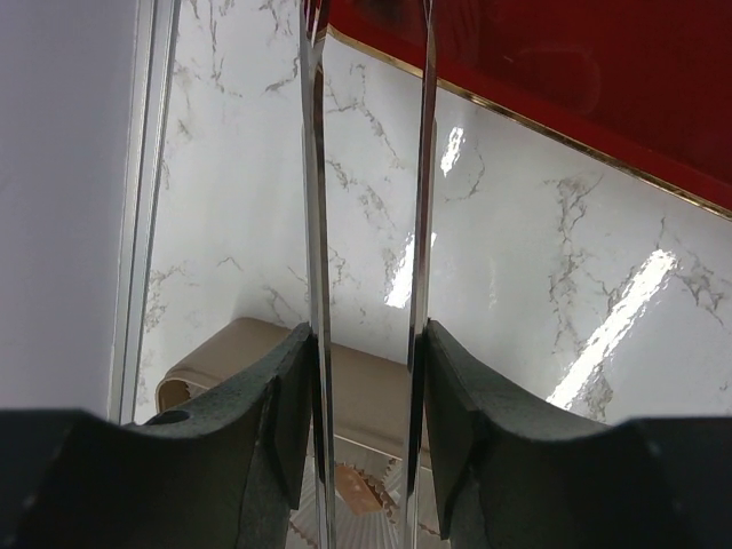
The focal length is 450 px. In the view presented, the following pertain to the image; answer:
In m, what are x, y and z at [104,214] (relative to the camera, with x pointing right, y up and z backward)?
(-0.187, 0.043, -0.310)

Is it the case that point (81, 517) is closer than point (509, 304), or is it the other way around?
point (81, 517)

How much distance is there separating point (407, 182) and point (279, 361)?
119 millimetres

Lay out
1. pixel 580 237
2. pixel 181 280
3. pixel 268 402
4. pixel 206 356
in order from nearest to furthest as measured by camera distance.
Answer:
pixel 268 402 → pixel 580 237 → pixel 206 356 → pixel 181 280

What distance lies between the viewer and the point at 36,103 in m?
0.233

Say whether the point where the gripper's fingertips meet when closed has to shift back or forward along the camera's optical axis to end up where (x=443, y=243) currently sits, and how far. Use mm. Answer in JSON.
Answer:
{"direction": "forward", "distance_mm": 56}

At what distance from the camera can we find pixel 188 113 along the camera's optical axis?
22.5 centimetres

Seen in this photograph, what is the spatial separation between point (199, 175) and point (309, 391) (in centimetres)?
16.1

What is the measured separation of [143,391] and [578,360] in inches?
11.40

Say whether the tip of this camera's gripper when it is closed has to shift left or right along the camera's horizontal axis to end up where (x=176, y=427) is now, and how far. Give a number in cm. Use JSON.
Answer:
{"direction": "left", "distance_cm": 2.7}

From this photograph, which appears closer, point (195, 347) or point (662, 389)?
point (662, 389)

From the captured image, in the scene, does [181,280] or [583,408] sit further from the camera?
[181,280]

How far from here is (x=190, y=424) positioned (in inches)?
2.65

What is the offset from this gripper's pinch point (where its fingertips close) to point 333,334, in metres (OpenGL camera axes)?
(-0.020, -0.013, -0.098)

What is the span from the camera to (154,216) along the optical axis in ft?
0.848

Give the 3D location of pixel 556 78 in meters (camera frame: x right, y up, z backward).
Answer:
(0.067, 0.073, -0.163)

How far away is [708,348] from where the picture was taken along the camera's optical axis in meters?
0.184

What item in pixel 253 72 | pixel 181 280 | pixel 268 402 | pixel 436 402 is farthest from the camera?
pixel 181 280

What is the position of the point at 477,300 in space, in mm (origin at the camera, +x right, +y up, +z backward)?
(49, -11, -210)

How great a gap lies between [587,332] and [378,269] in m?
0.100

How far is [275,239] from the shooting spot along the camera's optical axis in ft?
0.772

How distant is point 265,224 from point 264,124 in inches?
1.98

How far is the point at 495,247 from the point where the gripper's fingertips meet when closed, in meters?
0.081

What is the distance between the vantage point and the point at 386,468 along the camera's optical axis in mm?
239

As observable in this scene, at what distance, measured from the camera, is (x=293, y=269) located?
0.782ft

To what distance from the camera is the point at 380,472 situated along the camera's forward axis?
0.799 ft

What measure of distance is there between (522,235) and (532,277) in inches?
0.78
